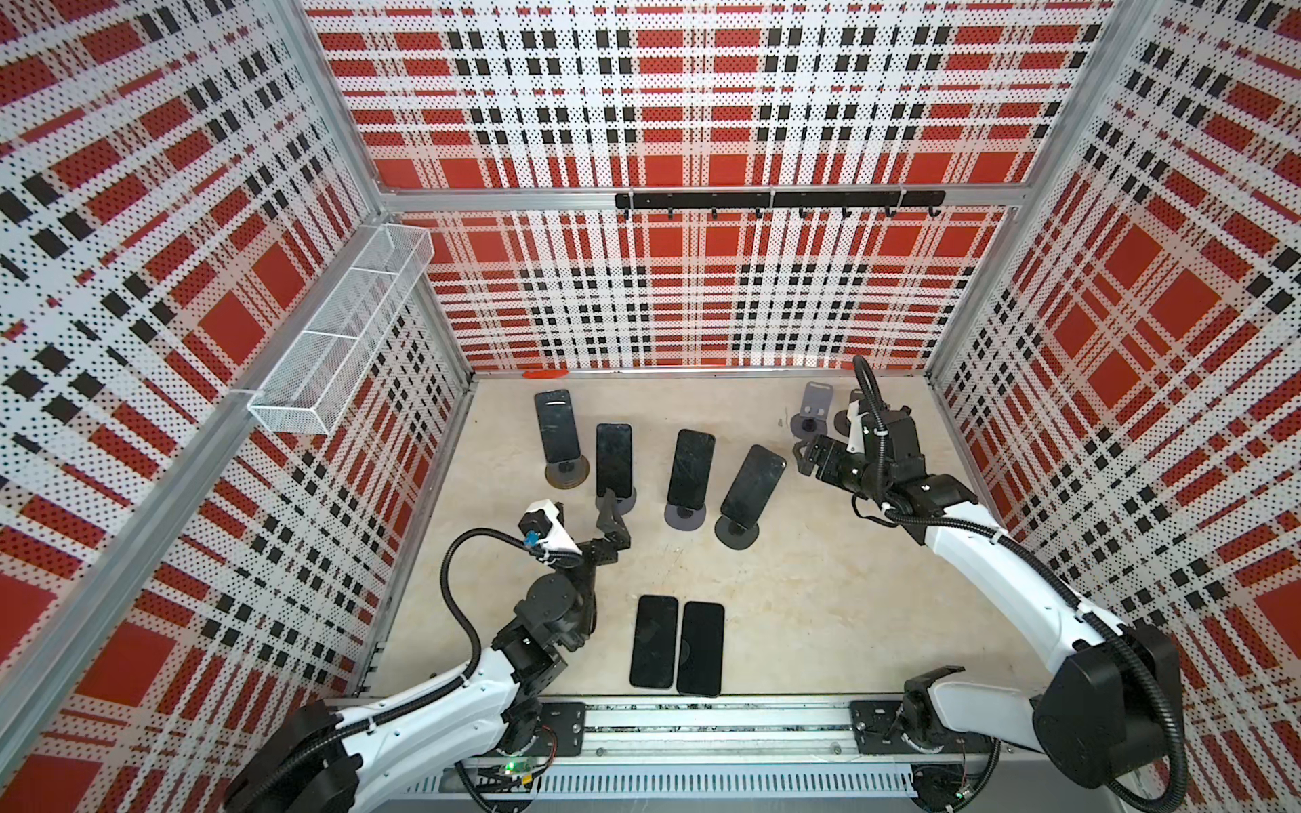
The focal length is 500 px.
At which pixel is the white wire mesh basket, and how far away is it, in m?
(303, 387), 0.695 m
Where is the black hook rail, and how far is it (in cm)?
(669, 201), 89.6 cm
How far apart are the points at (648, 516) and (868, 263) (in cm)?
70.2
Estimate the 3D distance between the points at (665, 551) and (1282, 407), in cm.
83.9
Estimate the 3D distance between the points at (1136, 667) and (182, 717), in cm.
95.5
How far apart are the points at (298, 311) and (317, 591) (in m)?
0.43
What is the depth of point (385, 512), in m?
0.95
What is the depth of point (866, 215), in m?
0.96
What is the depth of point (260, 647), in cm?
66.8
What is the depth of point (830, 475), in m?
0.74
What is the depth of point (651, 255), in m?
1.03
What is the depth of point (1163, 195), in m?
0.68
